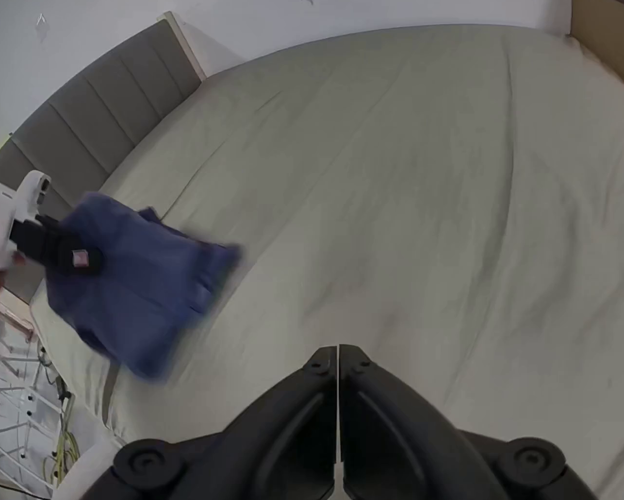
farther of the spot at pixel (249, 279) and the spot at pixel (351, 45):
spot at pixel (351, 45)
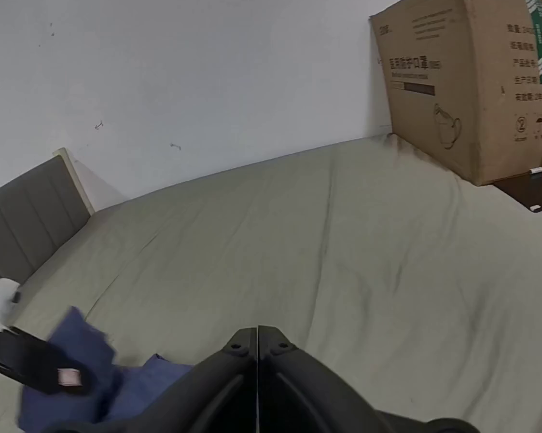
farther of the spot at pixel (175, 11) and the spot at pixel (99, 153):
spot at pixel (99, 153)
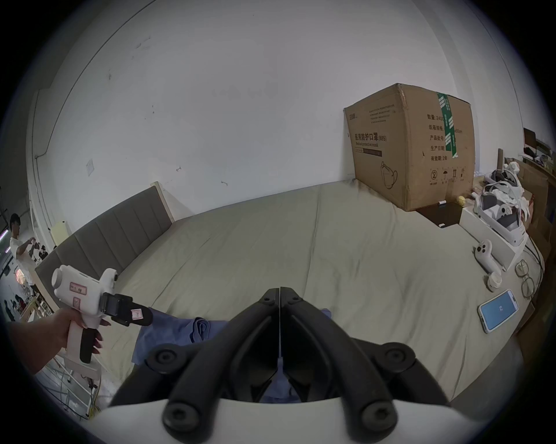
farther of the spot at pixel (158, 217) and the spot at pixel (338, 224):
spot at pixel (158, 217)
